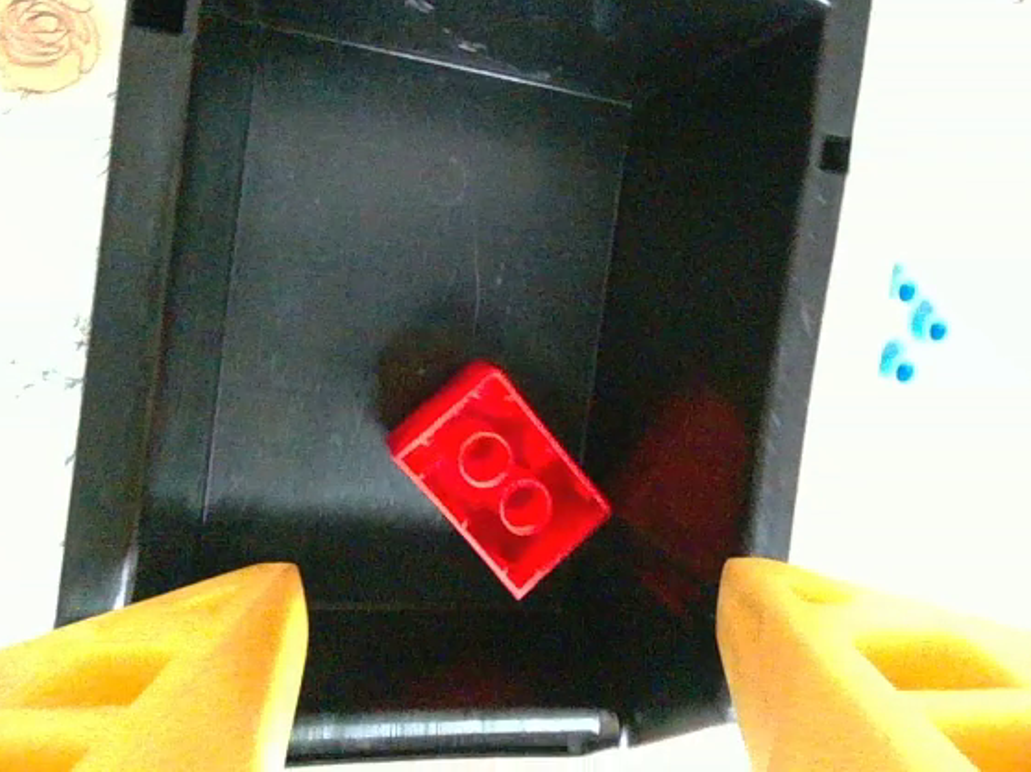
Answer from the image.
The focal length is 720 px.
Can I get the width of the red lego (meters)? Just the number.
0.032
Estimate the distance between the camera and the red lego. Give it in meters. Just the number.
0.175
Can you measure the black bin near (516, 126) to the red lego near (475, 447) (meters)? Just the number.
0.084
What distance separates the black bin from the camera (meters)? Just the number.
0.189
